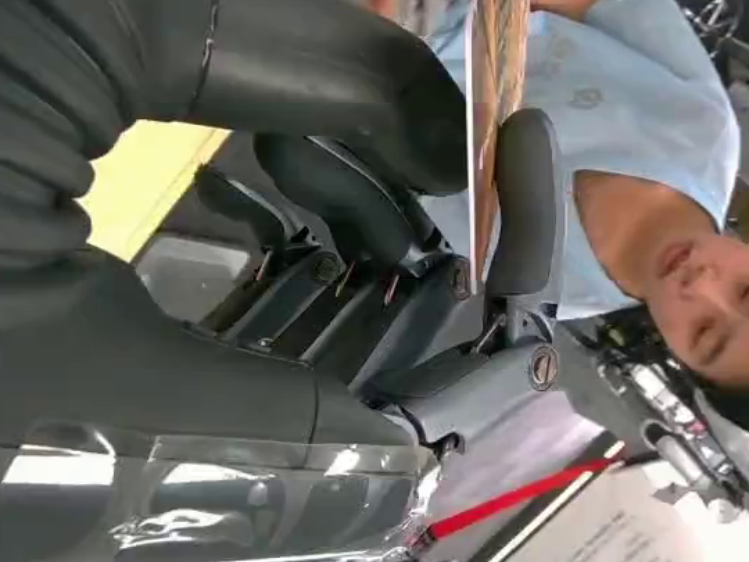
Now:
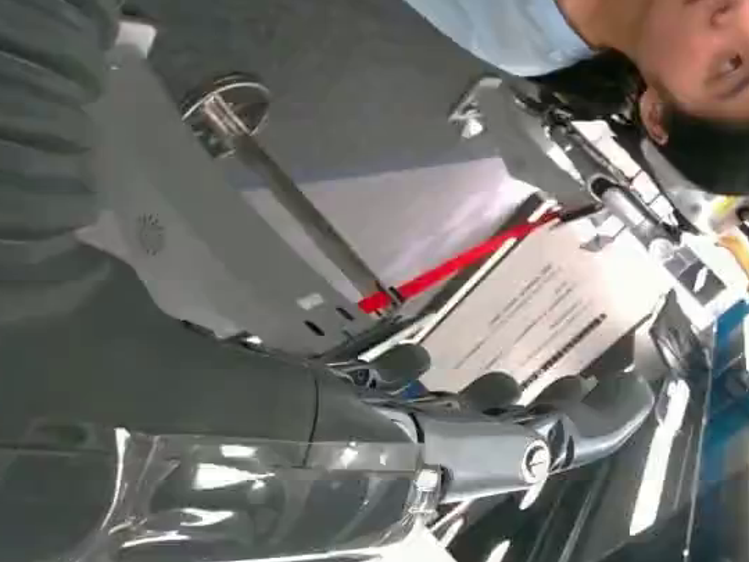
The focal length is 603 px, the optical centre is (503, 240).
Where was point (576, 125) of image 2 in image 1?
[630, 367]
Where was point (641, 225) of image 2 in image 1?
[699, 481]
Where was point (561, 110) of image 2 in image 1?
[616, 350]
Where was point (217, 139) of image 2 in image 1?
hidden
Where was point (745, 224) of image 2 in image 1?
out of view
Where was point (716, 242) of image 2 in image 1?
out of view
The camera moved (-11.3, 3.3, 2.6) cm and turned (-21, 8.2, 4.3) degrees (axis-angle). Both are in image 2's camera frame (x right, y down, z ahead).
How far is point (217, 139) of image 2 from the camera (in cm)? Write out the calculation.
Match in image 1: hidden, so can't triangulate
Estimated depth ≈ 203.2 cm
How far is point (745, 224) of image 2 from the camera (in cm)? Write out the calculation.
Match in image 1: out of view, so can't triangulate
Estimated depth ≈ 193.9 cm
